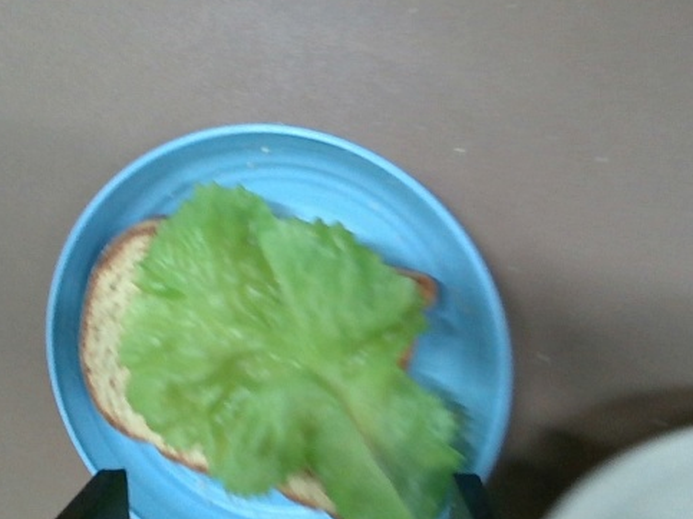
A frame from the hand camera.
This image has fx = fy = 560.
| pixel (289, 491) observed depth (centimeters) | 23 |
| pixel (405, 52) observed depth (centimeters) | 23 |
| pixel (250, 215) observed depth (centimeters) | 20 |
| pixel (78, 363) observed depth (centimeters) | 24 |
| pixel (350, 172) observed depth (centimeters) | 21 |
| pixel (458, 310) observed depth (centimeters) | 22 |
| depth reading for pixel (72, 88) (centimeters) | 25 |
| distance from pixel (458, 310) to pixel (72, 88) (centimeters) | 20 |
